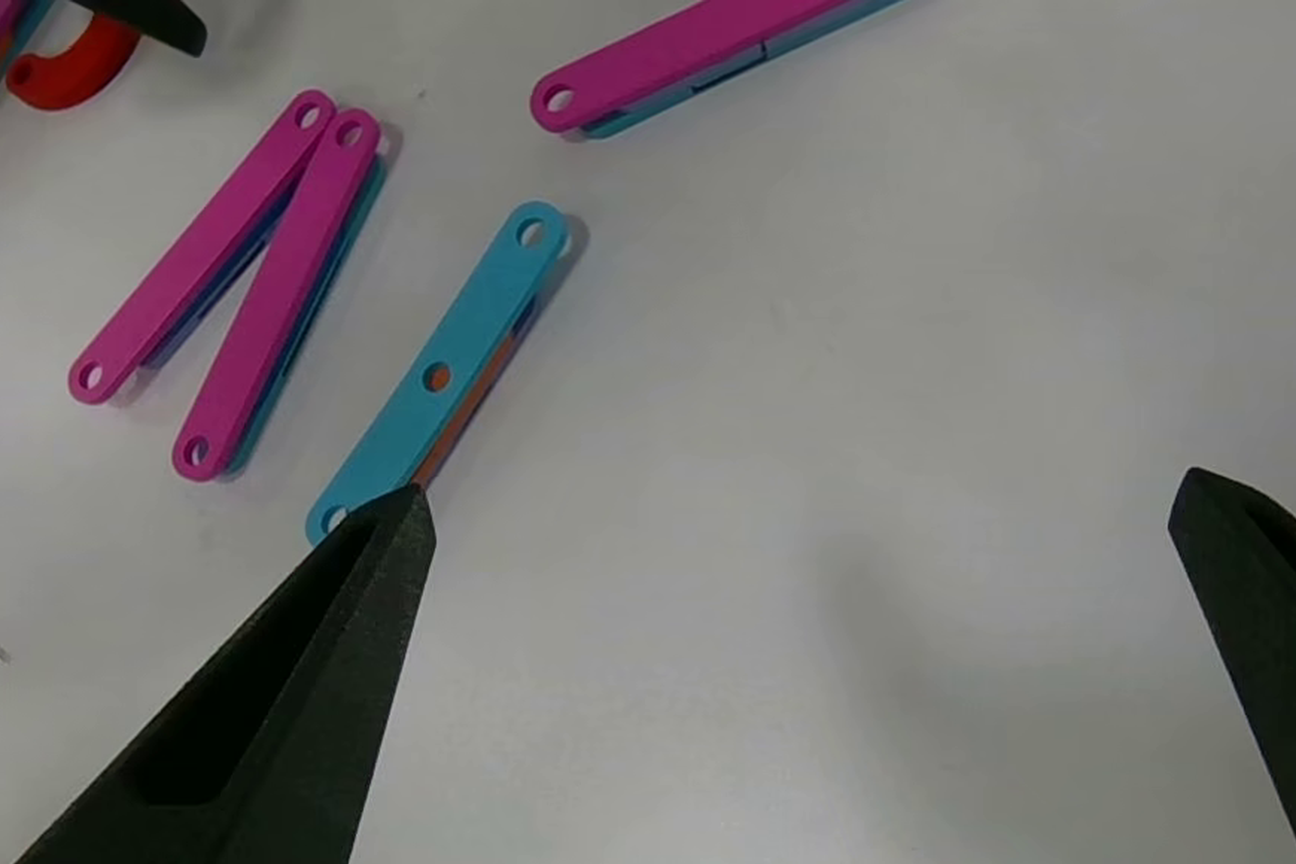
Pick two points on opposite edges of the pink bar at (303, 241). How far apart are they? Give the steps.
True size ≈ 12.8 cm
Edges: (190, 478), (365, 112)
Size in the image = √((365 − 190)² + (478 − 112)²) = 406 px
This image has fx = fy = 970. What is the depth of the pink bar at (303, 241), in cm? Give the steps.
Distance = focal length × true size ÷ size in the image = 970 × 12.8 ÷ 406 = 30.6 cm
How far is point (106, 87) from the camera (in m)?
0.366
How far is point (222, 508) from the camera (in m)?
0.304
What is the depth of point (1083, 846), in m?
0.213
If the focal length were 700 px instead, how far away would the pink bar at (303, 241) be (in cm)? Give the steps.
Distance = focal length × true size ÷ size in the image = 700 × 12.8 ÷ 406 = 22.1 cm
